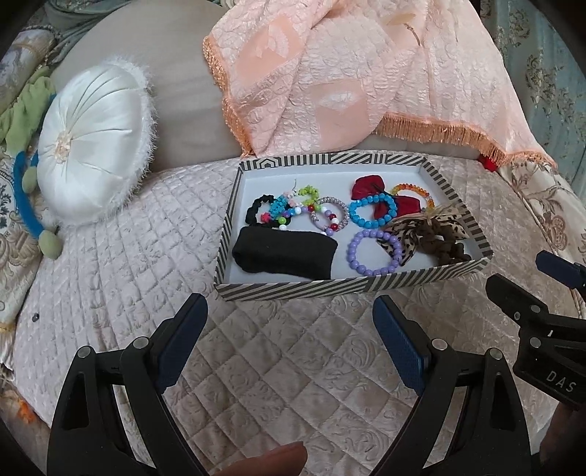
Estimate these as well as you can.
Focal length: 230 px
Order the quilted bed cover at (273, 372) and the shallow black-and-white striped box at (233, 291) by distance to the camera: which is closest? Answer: quilted bed cover
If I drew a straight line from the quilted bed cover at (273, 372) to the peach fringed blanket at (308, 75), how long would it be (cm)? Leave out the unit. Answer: 46.0
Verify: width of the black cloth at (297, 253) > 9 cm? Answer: No
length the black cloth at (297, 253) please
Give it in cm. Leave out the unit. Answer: 10.5
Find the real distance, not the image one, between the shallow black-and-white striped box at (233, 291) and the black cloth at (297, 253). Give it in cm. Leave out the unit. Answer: 7.6
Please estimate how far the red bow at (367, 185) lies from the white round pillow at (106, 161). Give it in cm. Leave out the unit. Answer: 45.7
